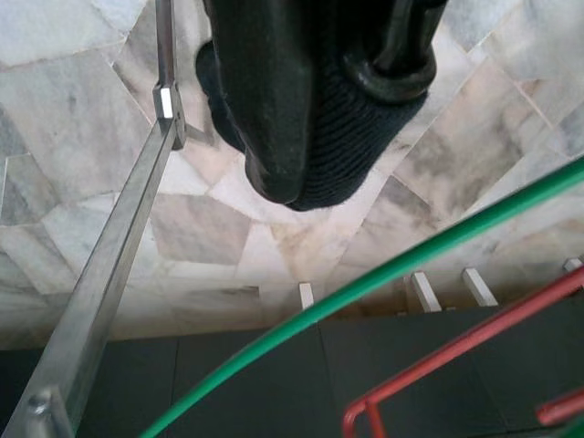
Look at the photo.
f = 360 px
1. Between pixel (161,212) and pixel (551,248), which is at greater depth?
pixel (551,248)
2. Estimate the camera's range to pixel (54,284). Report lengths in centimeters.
106.4 centimetres
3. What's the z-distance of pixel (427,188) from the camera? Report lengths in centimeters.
99.3 centimetres
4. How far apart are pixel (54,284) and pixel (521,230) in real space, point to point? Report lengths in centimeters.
144.6 centimetres
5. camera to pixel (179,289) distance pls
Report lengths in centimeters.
114.3 centimetres
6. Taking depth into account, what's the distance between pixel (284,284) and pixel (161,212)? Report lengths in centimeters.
46.1 centimetres
